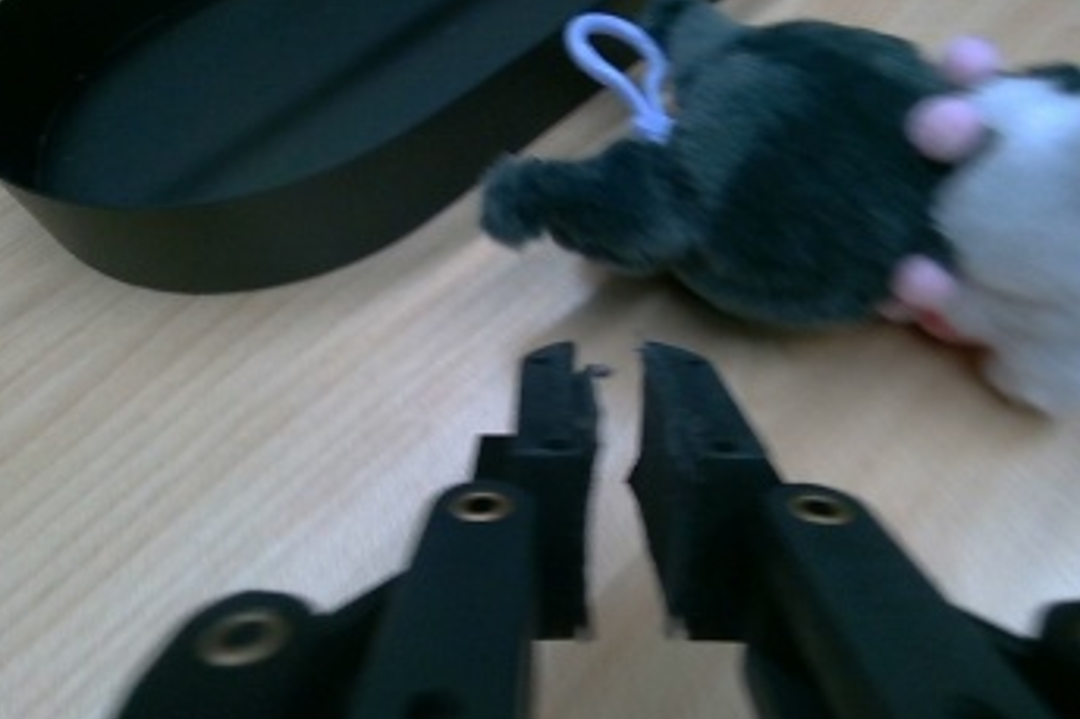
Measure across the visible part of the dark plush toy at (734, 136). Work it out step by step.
True size ≈ 5.6 cm
Edge pixels: (701, 292), (758, 28)
Size in the image = √((758 − 701)² + (292 − 28)²) = 270 px
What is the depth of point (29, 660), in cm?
13.0
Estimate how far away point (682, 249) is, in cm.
13.5
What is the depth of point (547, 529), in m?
0.078
